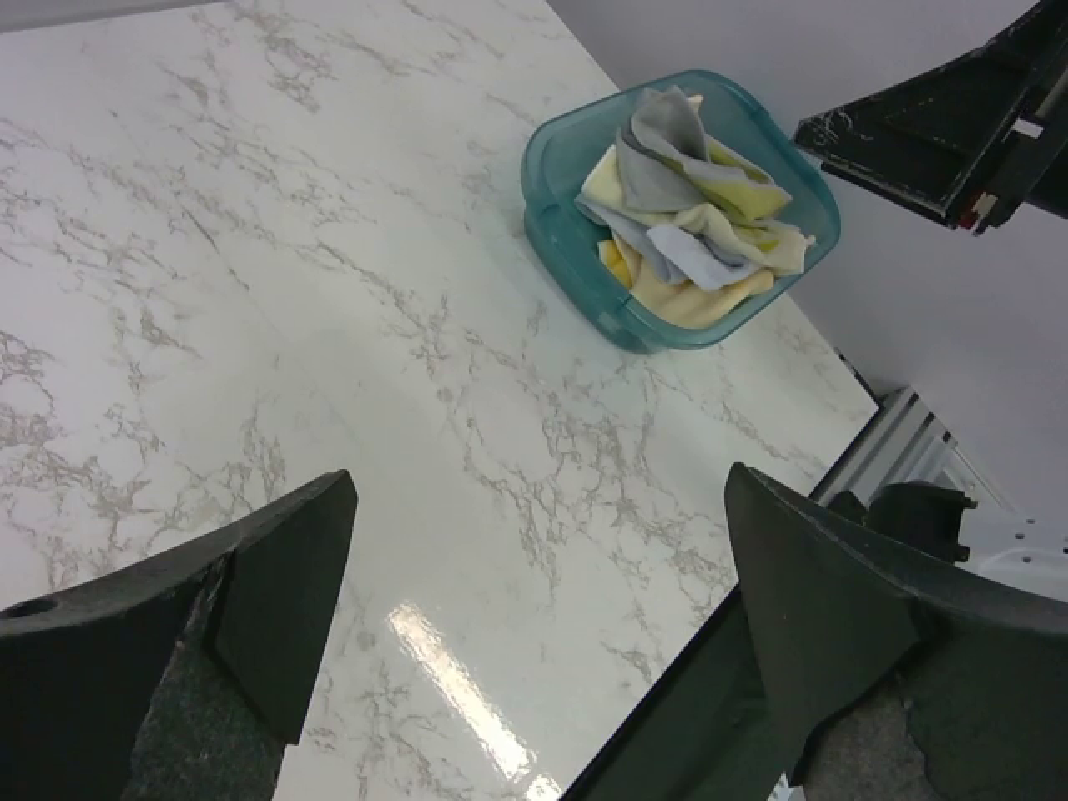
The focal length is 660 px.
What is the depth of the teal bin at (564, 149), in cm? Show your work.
Real span ≈ 25.0 cm
Edge pixels: (591, 104), (755, 312)
Span in pixels = √((755 - 591)² + (312 - 104)²) = 265 px
Distance from the camera = focal length · real span / span in pixels = 660 · 25.0 / 265 = 62.3 cm
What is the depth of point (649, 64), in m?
0.81
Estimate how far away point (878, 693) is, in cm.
8.2
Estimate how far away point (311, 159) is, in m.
0.56
